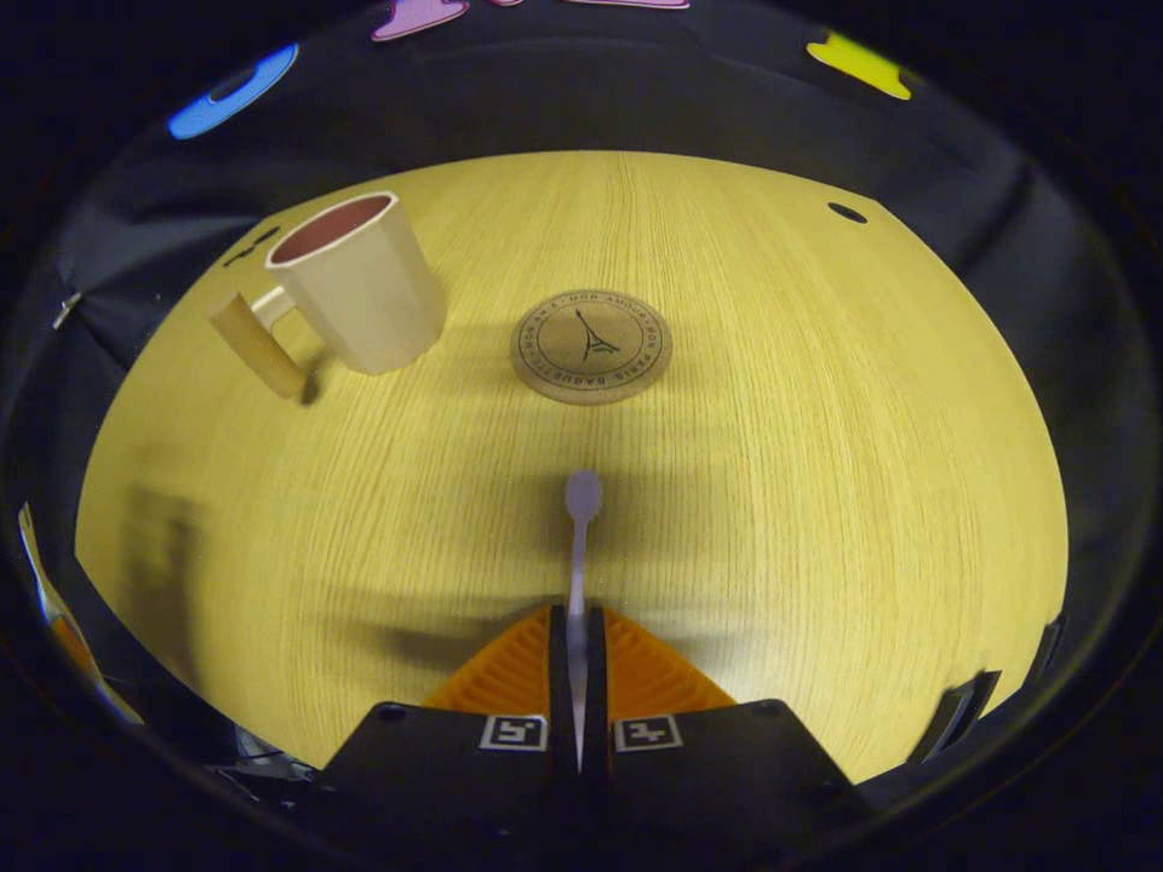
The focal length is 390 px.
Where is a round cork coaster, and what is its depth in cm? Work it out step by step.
Pixel: (589, 337)
Endpoints: (511, 346), (671, 346)
Apparent size = 671 - 511 = 160 px
Physical size ~ 9.4 cm
Distance from the camera = focal length * physical size / apparent size = 390 * 9.4 / 160 = 22.9 cm
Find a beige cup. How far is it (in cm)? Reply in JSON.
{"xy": [347, 268], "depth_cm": 14.9}
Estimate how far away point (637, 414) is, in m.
0.200
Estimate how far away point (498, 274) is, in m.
0.268
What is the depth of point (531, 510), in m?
0.180
